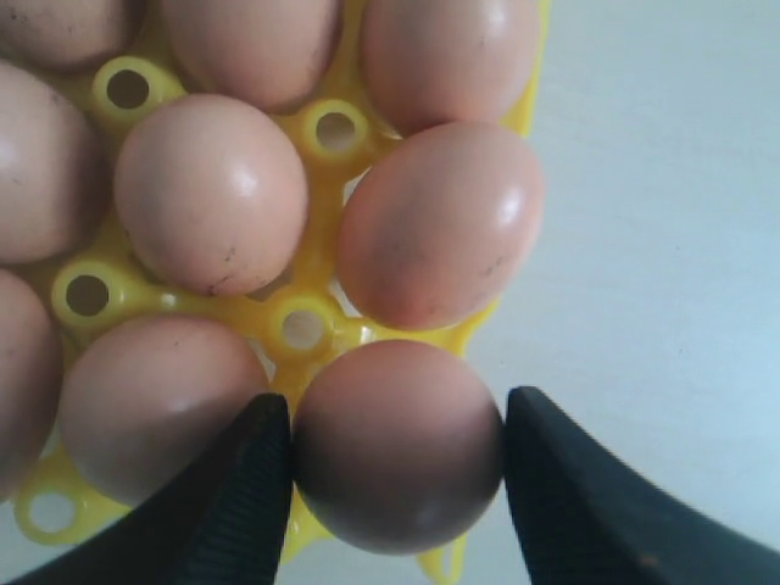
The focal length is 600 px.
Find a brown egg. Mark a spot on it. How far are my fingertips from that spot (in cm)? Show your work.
Where the fingertips would meet: pixel (396, 437), depth: about 12.0 cm
Brown egg: pixel (443, 219), depth: about 12.4 cm
Forward = object depth - fingertip depth = 12.4 - 12.0 = 0.4 cm
Right of the fingertips: about 1.0 cm
Down from the fingertips: about -4.4 cm
Straight-line distance = sqrt(forward^2 + right^2 + down^2) = sqrt(0.4^2 + 1.0^2 + (-4.4)^2) = 4.5 cm
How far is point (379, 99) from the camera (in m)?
0.143
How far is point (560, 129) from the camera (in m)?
0.199
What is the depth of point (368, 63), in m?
0.141
